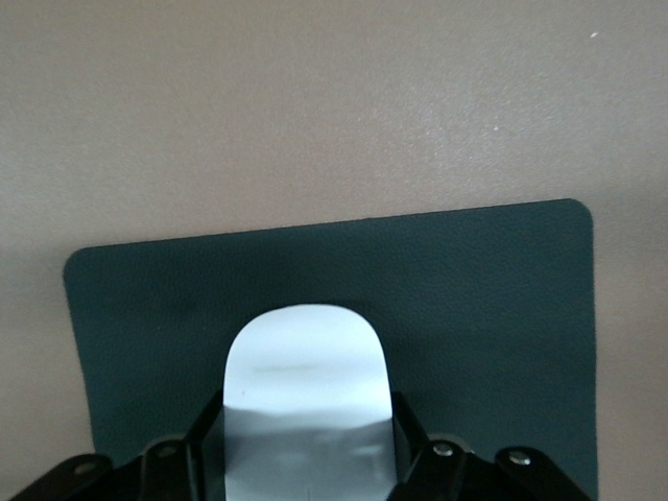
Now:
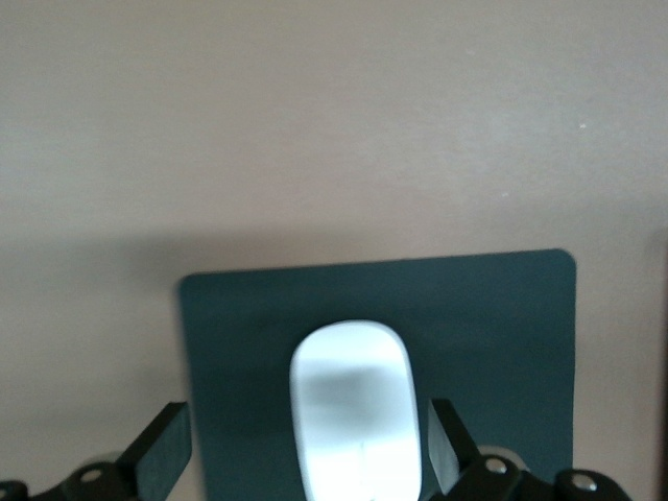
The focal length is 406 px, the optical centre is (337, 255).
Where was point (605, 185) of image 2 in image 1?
[626, 113]
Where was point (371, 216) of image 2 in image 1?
[321, 163]
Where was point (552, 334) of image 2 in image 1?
[565, 312]
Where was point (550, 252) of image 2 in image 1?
[558, 202]
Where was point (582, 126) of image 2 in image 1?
[593, 35]
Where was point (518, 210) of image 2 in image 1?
[514, 149]
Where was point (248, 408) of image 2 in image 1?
[174, 426]
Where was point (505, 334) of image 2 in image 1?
[505, 314]
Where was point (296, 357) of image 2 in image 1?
[232, 350]
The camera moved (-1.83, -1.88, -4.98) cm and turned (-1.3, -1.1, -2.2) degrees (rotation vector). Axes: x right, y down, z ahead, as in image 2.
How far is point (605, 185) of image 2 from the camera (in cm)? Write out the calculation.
In image 1: (626, 113)
Lens distortion: small
Corrected for the turn = (626, 113) rotated by (1.3, 1.1, 2.2) degrees = (646, 112)
Parallax in y = 112 - 185 = -73 px
Pixels from centre = 112 - 255 = -143 px
Depth = (focal length * move down - pixels from centre * move ahead) / parallax = (406 * (-1.88) - (-143) * (-4.98)) / (-73) = (-763.28 - 712.14) / (-73) = -1475.42 / (-73) = 20.2 cm
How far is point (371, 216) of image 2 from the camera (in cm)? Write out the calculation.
In image 1: (321, 163)
Lens distortion: small
Corrected for the turn = (321, 163) rotated by (1.3, 1.1, 2.2) degrees = (332, 153)
Parallax in y = 153 - 216 = -63 px
Pixels from centre = 153 - 255 = -102 px
Depth = (focal length * move down - pixels from centre * move ahead) / parallax = (406 * (-1.88) - (-102) * (-4.98)) / (-63) = (-763.28 - 507.96) / (-63) = -1271.24 / (-63) = 20.2 cm
